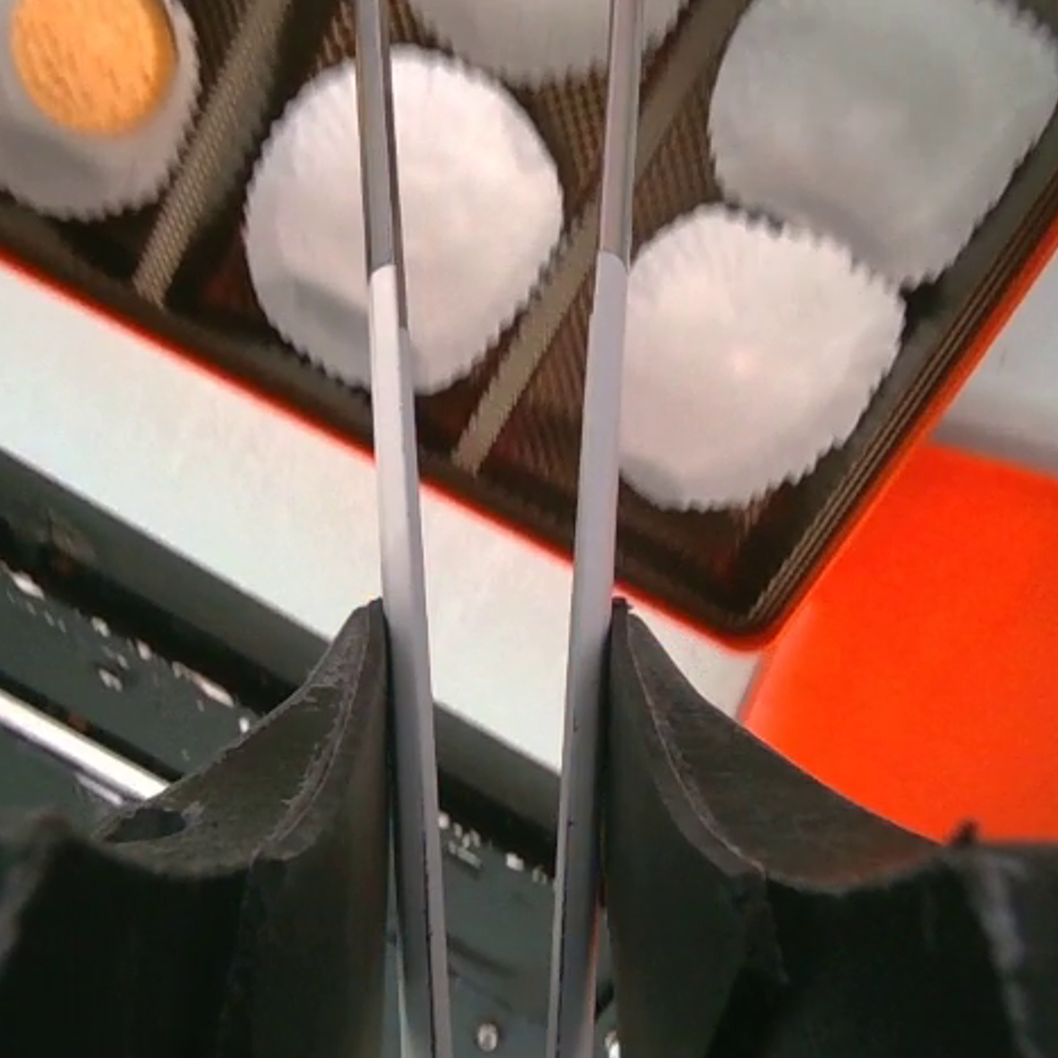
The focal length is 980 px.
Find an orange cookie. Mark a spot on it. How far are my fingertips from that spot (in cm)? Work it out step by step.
Where the fingertips would meet: at (504, 632), depth ≈ 14.9 cm
Orange cookie: at (89, 35), depth ≈ 28.5 cm
Ahead = object depth - fingertip depth = 28.5 - 14.9 = 13.6 cm
Right of the fingertips ≈ -12.4 cm
Down from the fingertips ≈ -16.0 cm
Distance = sqrt(ahead^2 + right^2 + down^2) = sqrt(13.6^2 + (-12.4)^2 + (-16.0)^2) = 24.4 cm
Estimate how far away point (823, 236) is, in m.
0.292
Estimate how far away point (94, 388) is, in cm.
33.5
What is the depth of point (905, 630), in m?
0.345
